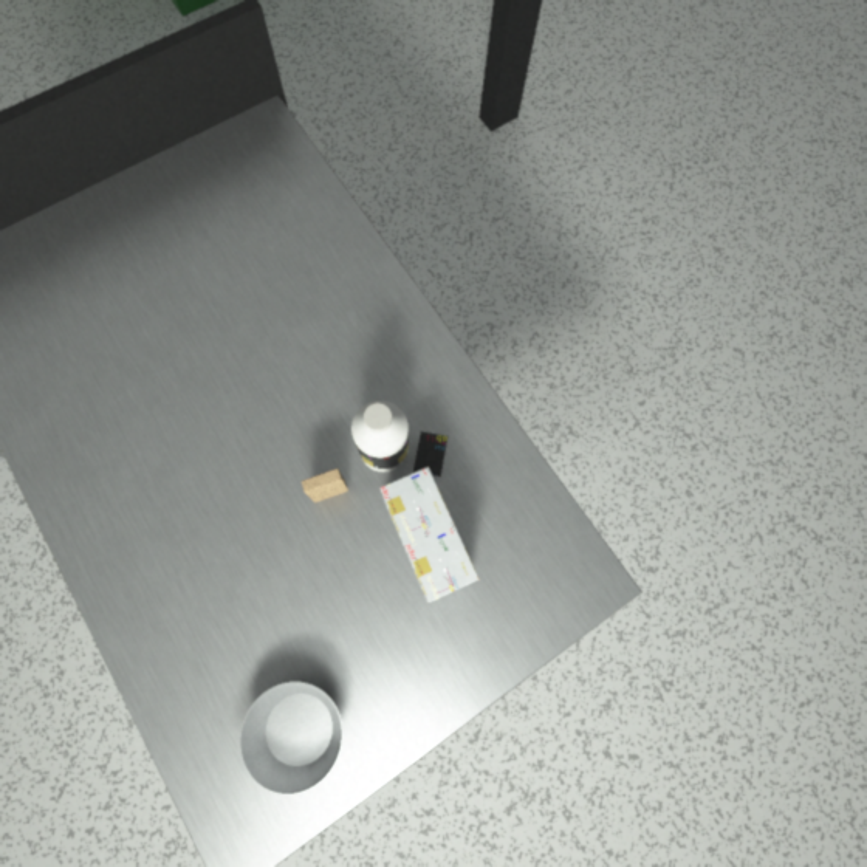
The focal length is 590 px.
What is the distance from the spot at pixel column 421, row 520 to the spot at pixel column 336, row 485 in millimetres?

~124mm

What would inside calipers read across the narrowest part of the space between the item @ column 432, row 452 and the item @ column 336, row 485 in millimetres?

~85mm

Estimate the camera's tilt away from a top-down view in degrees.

~16 deg

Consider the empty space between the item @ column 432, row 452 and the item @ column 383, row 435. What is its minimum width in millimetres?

~11mm

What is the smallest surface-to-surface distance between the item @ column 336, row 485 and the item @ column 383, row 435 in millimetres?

~33mm

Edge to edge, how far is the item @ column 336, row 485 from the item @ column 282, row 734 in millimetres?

~204mm

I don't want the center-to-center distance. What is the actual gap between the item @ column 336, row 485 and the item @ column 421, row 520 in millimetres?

~49mm

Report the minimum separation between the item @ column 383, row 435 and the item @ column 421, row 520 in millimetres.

~35mm

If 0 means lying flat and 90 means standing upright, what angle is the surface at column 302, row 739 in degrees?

~0 deg

